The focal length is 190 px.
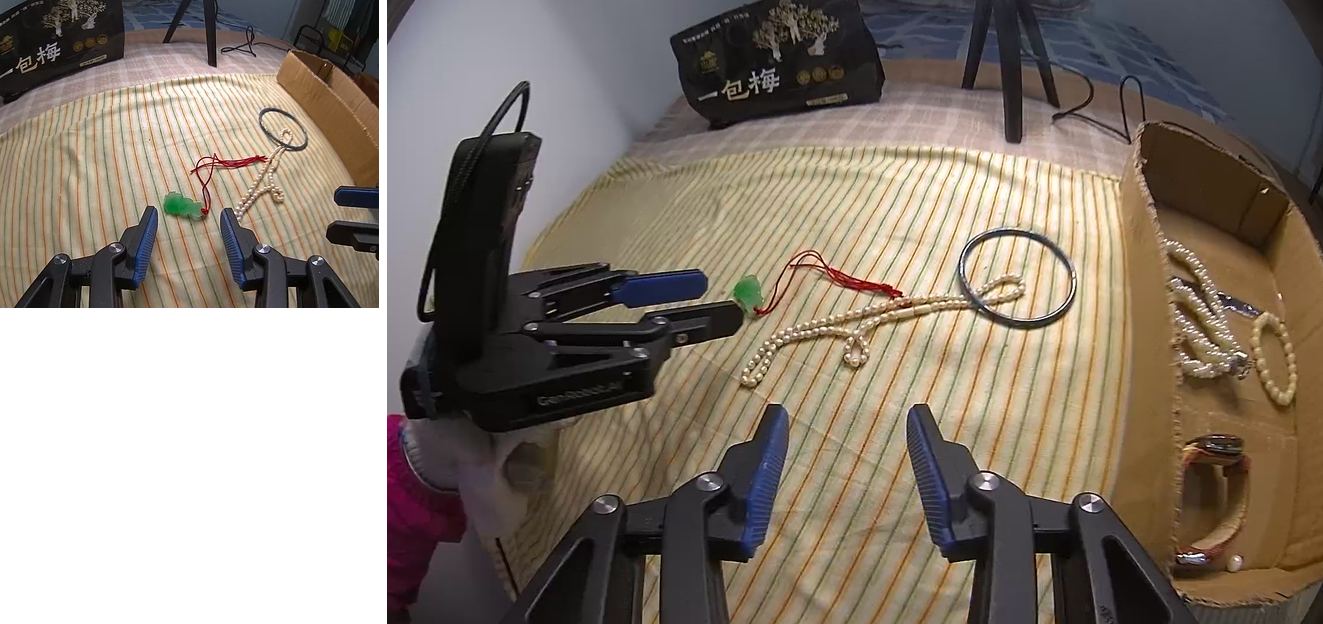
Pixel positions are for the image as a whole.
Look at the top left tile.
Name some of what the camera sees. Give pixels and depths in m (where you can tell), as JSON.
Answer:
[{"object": "tripod", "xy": [207, 9], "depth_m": 0.249}, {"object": "green pendant", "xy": [182, 205], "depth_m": 0.139}, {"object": "red cord", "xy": [236, 164]}, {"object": "dark bangle", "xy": [283, 128]}, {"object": "cable", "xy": [245, 45]}, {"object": "clothes rack", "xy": [353, 22]}]

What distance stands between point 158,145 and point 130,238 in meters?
0.102

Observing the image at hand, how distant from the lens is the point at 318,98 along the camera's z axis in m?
0.209

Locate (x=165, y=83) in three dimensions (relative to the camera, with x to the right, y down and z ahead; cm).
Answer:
(-3.0, -8.8, 22.8)

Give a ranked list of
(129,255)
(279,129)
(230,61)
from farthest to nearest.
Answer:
(230,61)
(279,129)
(129,255)

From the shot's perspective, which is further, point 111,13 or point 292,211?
point 111,13

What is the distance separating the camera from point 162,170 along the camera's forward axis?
15.6 centimetres

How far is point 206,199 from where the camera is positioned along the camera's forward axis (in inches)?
5.73

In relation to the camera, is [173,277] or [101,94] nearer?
[173,277]

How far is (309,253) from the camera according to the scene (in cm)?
12.4

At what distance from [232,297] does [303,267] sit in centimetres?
6.5

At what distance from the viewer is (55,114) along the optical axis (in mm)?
178

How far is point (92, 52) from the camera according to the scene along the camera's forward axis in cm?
24.0

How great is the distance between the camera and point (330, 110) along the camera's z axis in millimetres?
196

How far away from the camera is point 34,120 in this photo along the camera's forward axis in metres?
0.166

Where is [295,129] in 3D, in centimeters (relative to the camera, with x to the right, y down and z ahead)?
(13.6, -3.4, 21.8)

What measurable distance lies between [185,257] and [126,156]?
0.097 meters

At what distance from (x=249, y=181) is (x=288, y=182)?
0.044 meters
